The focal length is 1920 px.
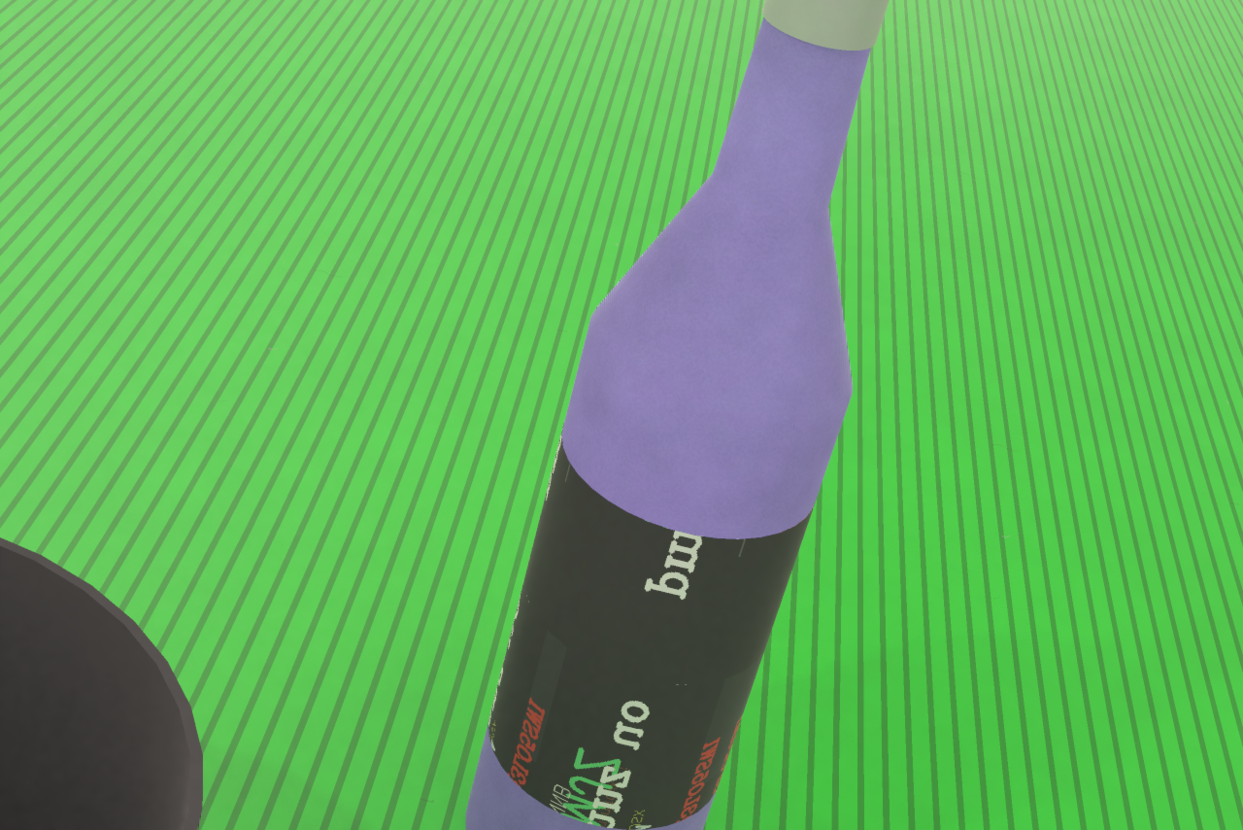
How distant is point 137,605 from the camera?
2.216 feet

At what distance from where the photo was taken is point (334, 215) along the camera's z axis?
0.961 m

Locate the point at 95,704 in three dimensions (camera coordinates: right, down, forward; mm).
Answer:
(-140, 77, 509)

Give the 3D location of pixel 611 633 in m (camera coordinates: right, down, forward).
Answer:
(-0.003, 0.062, 0.542)

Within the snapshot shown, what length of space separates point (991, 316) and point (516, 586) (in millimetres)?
404

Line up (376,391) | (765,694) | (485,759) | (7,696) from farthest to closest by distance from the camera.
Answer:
(376,391) > (765,694) > (485,759) > (7,696)

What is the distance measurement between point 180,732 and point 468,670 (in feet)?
0.743

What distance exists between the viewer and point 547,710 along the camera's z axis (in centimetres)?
56.6

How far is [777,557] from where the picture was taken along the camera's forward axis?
21.21 inches

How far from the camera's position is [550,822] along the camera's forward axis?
0.581 m

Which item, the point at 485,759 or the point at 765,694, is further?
the point at 765,694

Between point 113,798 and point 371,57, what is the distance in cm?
70.5

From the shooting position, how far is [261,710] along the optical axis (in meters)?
0.645

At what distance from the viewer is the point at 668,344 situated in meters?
0.504

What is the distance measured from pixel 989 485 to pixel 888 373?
0.095 m

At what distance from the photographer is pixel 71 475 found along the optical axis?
0.730 meters

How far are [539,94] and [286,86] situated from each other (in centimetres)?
15.8

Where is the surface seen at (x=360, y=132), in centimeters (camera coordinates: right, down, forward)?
(-14.3, -15.5, 105.1)

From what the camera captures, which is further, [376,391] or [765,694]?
[376,391]

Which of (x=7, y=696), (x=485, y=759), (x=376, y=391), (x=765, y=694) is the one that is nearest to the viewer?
(x=7, y=696)

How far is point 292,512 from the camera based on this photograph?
74.3 centimetres

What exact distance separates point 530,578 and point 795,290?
0.415ft

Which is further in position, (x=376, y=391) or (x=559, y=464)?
(x=376, y=391)
